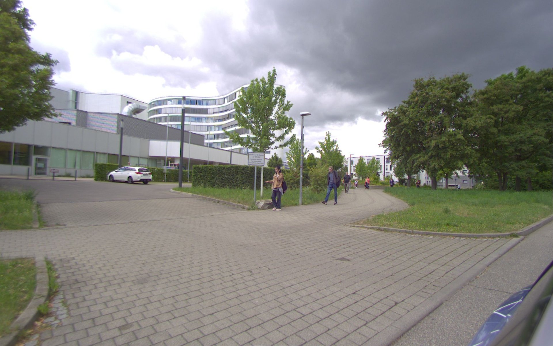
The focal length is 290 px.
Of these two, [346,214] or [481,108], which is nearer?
[346,214]

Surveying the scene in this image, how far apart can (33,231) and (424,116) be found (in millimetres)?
24521

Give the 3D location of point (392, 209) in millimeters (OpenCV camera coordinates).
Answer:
(4599, 1453, 10972)

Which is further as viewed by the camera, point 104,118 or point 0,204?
point 104,118

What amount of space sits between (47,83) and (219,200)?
7544mm

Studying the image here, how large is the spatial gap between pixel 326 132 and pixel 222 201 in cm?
2505

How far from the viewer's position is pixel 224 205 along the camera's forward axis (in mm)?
11860

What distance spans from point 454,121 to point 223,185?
19.2m

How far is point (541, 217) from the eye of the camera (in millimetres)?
9049

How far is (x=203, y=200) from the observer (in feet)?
43.4

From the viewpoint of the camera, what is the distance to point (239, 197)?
13.4 m

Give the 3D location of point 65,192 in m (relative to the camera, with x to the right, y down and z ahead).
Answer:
(-10.27, 1.08, 14.15)

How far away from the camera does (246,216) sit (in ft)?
30.3

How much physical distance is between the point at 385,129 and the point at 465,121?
5884 mm

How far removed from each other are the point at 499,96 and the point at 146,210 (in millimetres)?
28949

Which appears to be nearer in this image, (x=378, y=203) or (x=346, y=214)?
(x=346, y=214)

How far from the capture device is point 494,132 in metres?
23.9

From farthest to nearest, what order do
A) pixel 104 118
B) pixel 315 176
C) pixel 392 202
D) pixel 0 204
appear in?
pixel 104 118 → pixel 315 176 → pixel 392 202 → pixel 0 204

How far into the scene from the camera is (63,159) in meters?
33.1

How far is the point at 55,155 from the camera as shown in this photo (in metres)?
32.3

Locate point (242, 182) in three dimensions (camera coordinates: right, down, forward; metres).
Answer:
(-2.04, 0.82, 18.92)

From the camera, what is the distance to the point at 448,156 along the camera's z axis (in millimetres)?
26121

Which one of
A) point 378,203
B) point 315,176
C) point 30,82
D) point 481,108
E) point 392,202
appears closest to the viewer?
point 30,82
